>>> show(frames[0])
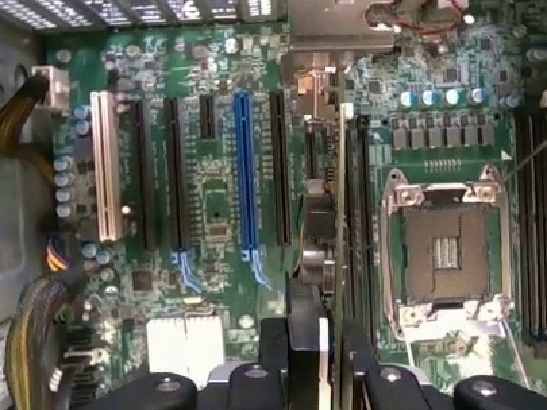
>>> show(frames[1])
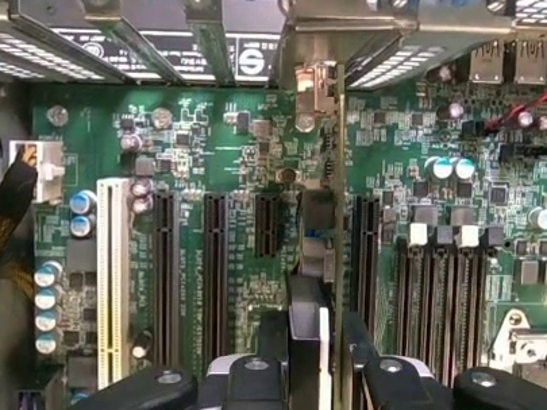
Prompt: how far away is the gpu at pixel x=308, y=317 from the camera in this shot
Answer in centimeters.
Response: 14.1cm.

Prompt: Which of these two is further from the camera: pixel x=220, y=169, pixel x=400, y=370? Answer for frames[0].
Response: Pixel x=220, y=169.

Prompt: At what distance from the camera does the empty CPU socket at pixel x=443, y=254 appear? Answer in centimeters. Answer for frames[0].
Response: 31.5cm.

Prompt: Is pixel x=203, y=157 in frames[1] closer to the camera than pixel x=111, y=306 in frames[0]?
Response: Yes.

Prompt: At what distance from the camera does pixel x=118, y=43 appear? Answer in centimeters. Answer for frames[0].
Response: 31.2cm.

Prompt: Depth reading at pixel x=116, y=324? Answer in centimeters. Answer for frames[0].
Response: 32.0cm.

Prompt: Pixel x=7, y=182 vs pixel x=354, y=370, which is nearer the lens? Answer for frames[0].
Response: Pixel x=354, y=370.

